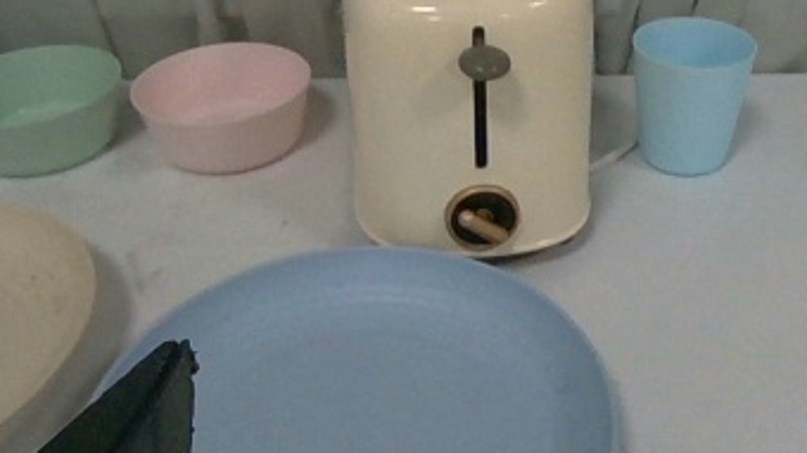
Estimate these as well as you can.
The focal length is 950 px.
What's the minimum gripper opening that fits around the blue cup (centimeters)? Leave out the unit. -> 6.6
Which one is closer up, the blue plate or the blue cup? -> blue plate
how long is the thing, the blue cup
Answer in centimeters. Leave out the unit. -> 10.5
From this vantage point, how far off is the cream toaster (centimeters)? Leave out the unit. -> 45.4
